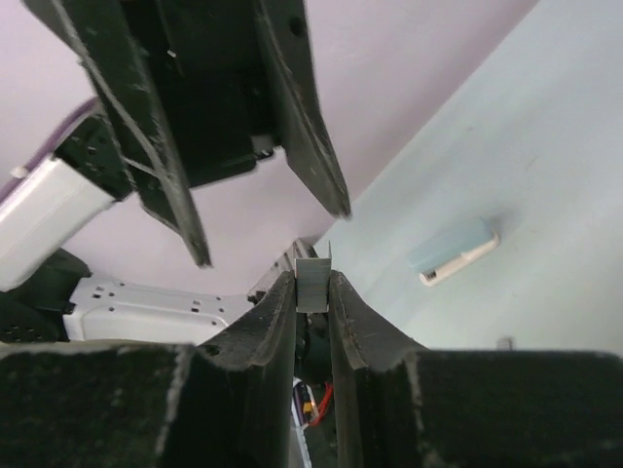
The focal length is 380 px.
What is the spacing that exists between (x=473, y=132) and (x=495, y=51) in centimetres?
18.5

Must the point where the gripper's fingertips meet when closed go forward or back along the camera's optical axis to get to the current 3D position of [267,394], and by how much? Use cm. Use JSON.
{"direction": "back", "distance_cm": 9.1}

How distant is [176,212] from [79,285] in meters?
0.315

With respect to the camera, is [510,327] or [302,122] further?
[510,327]

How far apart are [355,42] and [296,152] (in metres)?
0.529

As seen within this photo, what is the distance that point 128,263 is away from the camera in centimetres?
70.4

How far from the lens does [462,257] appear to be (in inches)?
18.17

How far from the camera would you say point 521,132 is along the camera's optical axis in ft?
1.684

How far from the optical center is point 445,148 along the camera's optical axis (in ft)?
2.016

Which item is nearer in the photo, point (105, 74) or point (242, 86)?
point (105, 74)

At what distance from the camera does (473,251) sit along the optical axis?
1.495 feet

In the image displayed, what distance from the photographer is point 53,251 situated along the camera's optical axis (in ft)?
1.086

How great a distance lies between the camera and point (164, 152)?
0.136m

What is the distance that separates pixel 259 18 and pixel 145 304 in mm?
334

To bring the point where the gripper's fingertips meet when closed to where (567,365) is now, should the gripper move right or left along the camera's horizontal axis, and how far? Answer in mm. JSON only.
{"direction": "right", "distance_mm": 23}

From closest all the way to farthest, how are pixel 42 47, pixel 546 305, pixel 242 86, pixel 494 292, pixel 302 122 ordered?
pixel 302 122 < pixel 242 86 < pixel 546 305 < pixel 494 292 < pixel 42 47

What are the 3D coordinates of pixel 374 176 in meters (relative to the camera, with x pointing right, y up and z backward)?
(0.113, 0.116, -0.740)

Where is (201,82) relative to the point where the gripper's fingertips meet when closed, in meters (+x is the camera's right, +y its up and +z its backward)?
(-0.050, 0.085, -0.018)

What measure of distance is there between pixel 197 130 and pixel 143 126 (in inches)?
1.56

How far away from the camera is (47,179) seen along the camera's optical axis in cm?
28.4

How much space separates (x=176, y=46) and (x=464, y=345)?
391 mm

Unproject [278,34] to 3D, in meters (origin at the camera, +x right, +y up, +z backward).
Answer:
(-0.016, 0.085, -0.159)

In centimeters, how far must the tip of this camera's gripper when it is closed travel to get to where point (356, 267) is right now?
47.9

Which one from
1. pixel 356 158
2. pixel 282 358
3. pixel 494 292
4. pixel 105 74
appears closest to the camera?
pixel 282 358

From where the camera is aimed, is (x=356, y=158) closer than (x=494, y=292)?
No

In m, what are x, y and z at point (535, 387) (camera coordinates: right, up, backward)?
(0.019, -0.013, -0.032)

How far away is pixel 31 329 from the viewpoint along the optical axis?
1.179 feet
